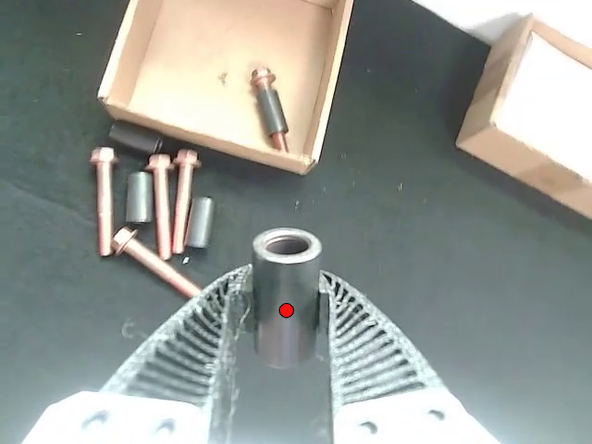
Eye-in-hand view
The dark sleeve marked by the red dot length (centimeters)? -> ~4.2 centimeters.
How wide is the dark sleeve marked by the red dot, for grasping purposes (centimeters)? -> ~1.9 centimeters.
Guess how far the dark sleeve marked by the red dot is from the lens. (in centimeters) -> ~11.7 centimeters.
